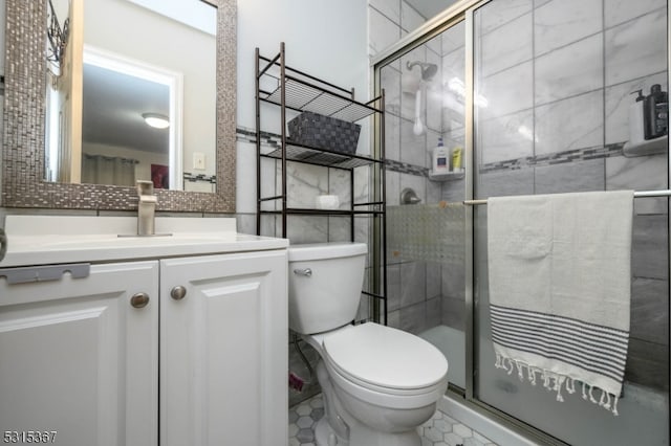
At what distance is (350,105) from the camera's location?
4.92ft

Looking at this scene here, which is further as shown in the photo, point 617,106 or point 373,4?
point 373,4

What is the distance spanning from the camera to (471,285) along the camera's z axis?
4.24 ft

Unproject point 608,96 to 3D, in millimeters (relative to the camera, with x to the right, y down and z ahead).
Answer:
(1246, -576, 1309)

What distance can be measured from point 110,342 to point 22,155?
0.68 m

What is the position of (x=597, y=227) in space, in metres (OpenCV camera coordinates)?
(0.82, 0.01, 0.90)

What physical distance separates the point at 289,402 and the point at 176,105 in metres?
1.38

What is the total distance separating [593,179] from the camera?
1.34m

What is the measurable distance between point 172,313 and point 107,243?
26 cm

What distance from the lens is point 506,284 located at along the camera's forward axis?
3.53 feet

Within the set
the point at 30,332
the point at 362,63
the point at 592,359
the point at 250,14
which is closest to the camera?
the point at 30,332

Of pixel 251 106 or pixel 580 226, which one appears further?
pixel 251 106

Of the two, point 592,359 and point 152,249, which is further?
point 592,359

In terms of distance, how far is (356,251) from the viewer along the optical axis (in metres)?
1.21

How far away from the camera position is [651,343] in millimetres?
1074

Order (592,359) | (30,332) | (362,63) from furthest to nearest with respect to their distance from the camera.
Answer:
1. (362,63)
2. (592,359)
3. (30,332)

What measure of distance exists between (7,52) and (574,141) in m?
2.19

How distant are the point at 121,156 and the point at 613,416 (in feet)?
6.65

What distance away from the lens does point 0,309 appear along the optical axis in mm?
510

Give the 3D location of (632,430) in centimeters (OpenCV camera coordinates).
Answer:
(107, 75, 103)

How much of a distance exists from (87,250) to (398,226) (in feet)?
4.33

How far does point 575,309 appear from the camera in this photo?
940mm

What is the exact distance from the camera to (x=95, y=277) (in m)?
0.59
